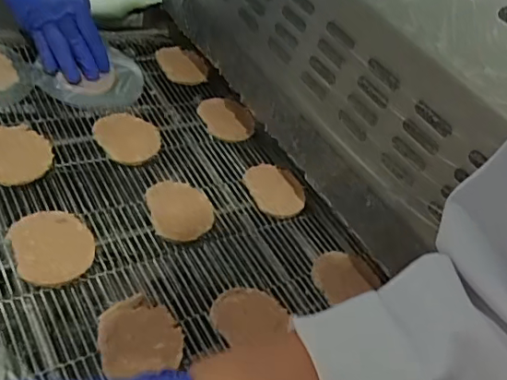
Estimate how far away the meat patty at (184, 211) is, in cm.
50.8
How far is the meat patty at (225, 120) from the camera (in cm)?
62.5
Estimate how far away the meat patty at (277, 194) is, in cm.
56.9
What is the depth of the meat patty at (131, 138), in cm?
55.6
